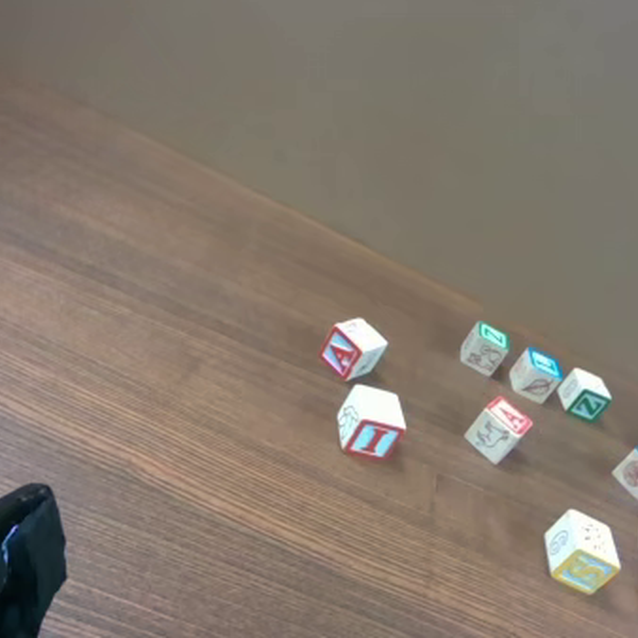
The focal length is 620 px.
To place the cream cube seen at column 582, row 554 at the red-numbered cube seen at column 369, row 414, the robot would have to move it horizontally to the left in the image.
best vertical move in the frame to get closer to the cream cube seen at column 582, row 554: down
The vertical direction in the picture that takes the cream cube seen at column 582, row 554 to the red-numbered cube seen at column 369, row 414 is up.
